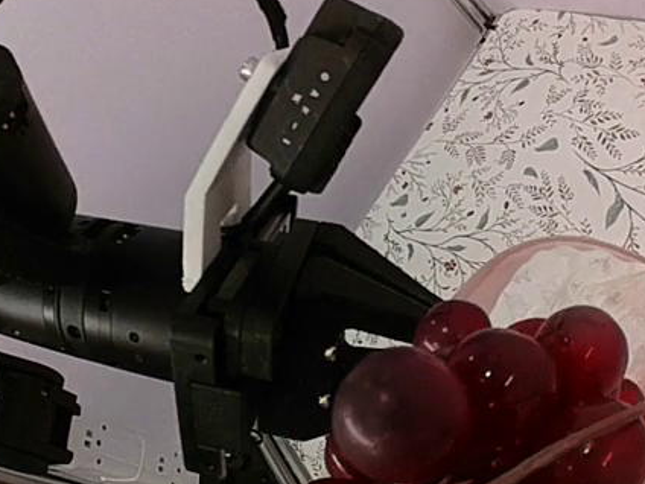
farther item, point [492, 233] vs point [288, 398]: point [492, 233]
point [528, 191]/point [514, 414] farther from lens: point [528, 191]
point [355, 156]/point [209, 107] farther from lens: point [355, 156]
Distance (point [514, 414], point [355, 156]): 27.5 in
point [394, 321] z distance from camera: 6.4 in
